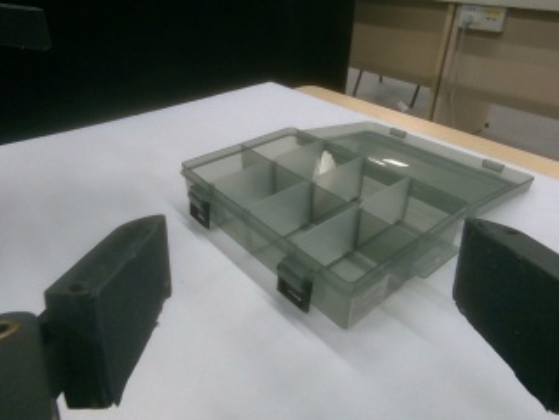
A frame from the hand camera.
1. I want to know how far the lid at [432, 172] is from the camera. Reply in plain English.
I'd say 39 cm.
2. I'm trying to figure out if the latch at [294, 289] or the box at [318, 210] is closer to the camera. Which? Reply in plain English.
The latch is in front.
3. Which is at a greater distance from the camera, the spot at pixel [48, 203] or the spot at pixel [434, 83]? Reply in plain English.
The spot at pixel [434, 83] is further away.
